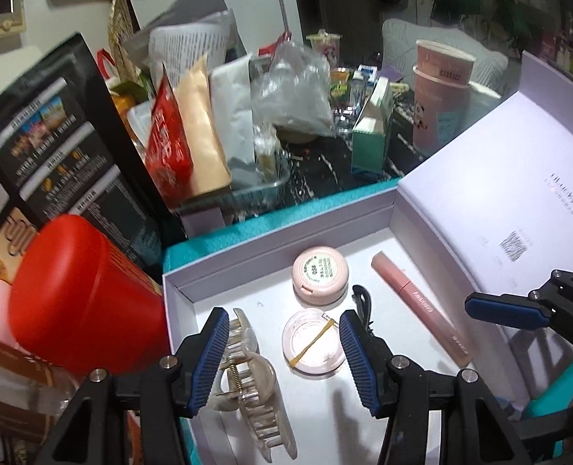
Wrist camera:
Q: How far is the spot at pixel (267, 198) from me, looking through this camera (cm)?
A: 28.6 centimeters
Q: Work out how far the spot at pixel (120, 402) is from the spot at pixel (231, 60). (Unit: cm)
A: 45.6 centimeters
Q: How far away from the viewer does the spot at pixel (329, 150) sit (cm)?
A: 37.3 centimeters
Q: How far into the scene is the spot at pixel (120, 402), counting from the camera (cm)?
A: 5.5 centimeters
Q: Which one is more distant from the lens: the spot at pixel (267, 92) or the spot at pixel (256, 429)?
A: the spot at pixel (267, 92)
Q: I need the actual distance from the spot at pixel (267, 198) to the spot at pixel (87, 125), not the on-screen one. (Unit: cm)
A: 20.8 centimeters
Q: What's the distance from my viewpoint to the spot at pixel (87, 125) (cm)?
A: 14.5 centimeters
